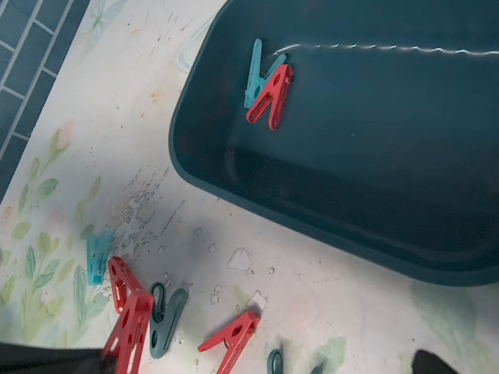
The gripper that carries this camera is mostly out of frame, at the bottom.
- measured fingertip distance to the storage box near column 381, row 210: 156 millimeters
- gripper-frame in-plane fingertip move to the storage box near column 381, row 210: 88 millimeters right and 21 millimeters down
